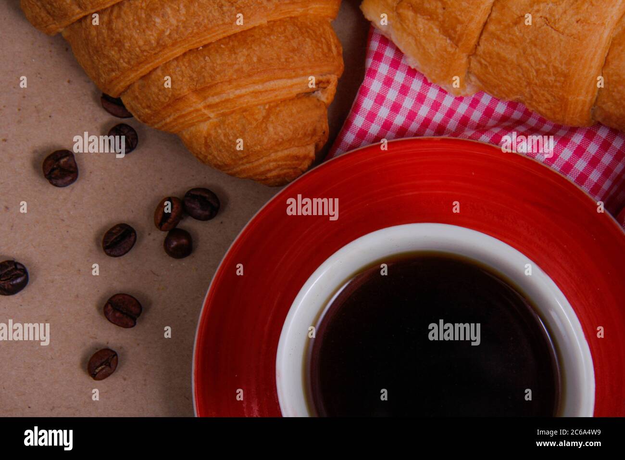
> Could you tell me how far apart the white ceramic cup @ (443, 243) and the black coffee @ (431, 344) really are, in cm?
3.1 cm.
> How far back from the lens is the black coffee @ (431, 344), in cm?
22.5 cm.
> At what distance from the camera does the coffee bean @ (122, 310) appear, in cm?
24.7 cm.
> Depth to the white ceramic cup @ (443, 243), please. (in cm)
21.0 cm.
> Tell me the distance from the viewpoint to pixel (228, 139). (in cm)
22.8 cm.
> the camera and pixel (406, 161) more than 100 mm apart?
Yes.
